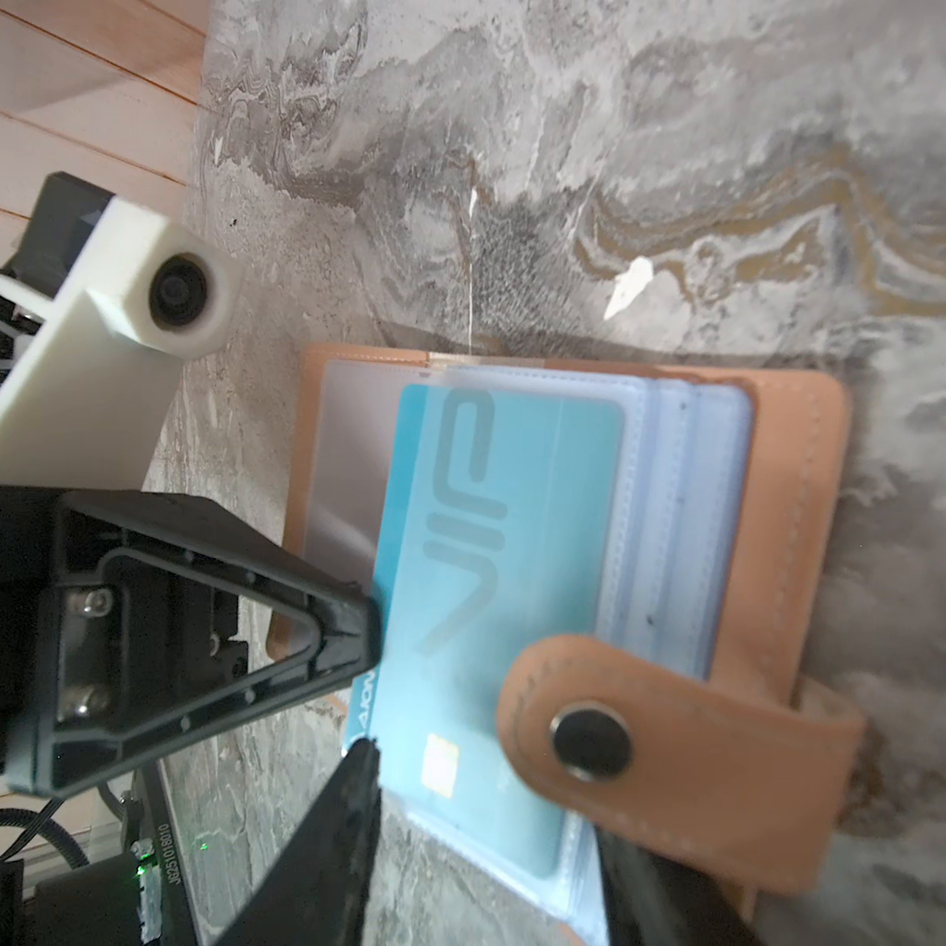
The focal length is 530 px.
How do I reposition the tool tip sideways and up or down so it's aimed at the teal credit card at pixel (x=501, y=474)? It needs 0.001 meters to the right and 0.039 meters up.
